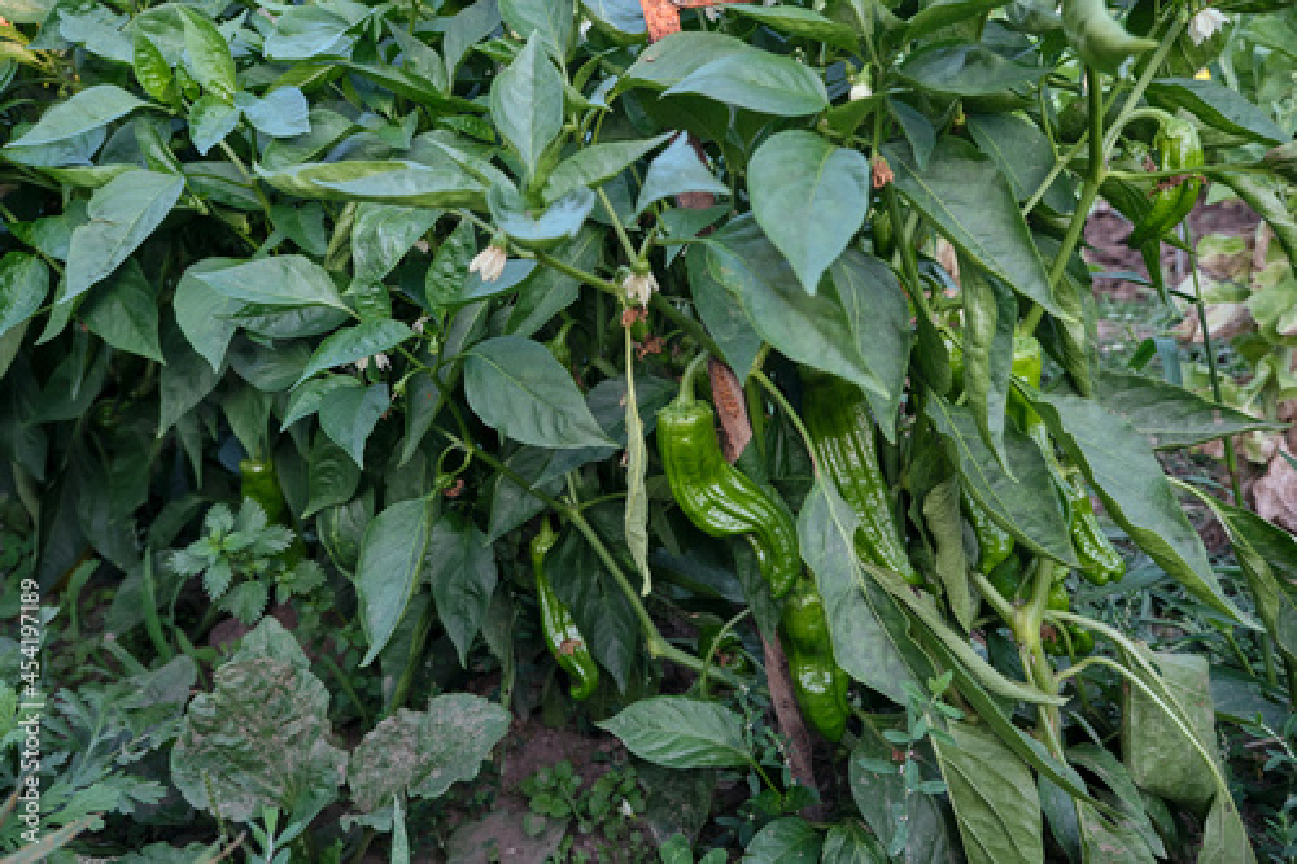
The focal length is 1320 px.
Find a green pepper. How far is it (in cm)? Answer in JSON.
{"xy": [725, 489], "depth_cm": 60.4}
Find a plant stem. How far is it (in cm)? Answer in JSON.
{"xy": [1085, 195], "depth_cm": 57.2}
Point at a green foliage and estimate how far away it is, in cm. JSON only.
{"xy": [245, 561], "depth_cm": 76.6}
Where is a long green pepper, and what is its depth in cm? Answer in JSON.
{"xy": [854, 468], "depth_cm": 62.0}
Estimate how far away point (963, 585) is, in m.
0.62
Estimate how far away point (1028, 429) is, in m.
0.59
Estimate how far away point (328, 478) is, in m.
0.71
